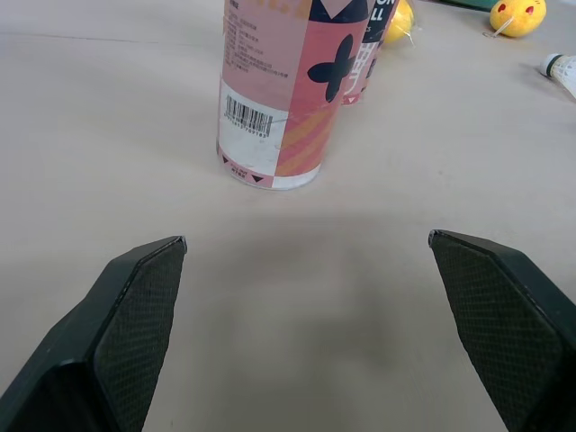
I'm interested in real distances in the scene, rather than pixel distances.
What's the distance between the spot at [503, 364] and the spot at [228, 117]? -> Approximately 14.9 cm.
Does the spot at [255, 135] lie beyond 9 cm of the camera? Answer yes or no. -> Yes.
How far does the spot at [284, 136] lie from the point of view of this shot? -> Approximately 16.8 cm.
distance camera the spot at [279, 219] -> Approximately 18.2 cm.
Give me the range from the camera to the spot at [503, 364]. -> Approximately 7.0 cm.
What's the distance from my viewpoint to the spot at [320, 116]? -> Approximately 16.6 cm.
